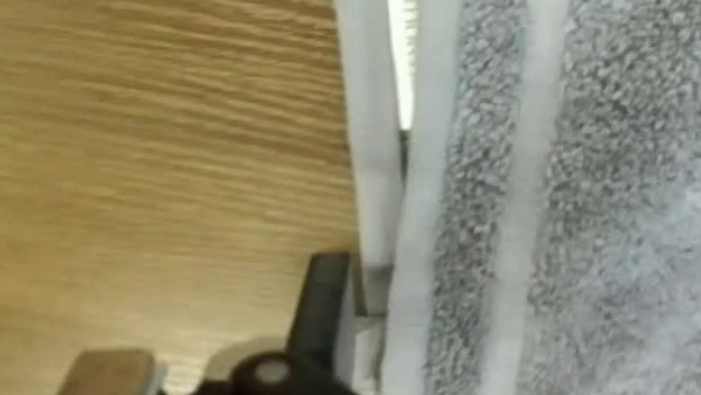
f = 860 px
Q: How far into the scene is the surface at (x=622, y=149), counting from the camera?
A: 24.2 cm.
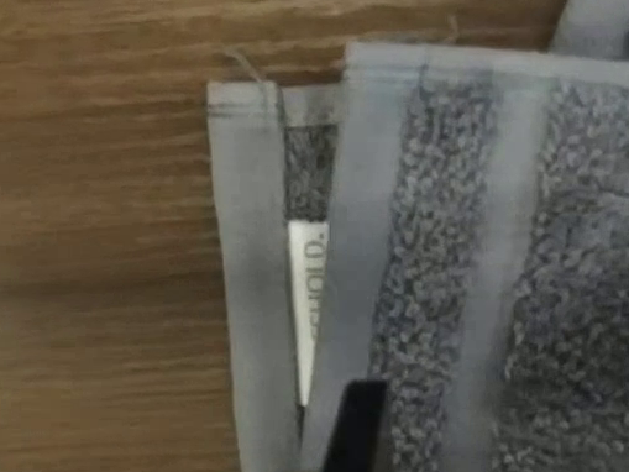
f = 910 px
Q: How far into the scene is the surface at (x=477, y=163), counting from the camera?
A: 17.5 cm.
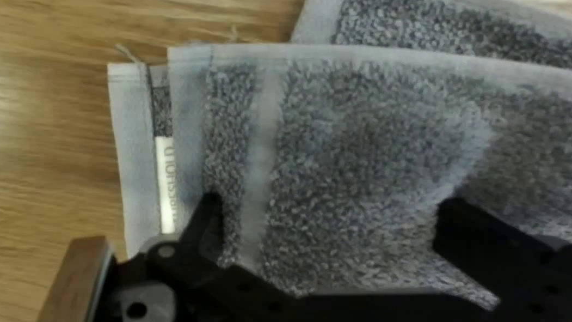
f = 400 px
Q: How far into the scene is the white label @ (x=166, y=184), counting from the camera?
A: 15.6 cm.
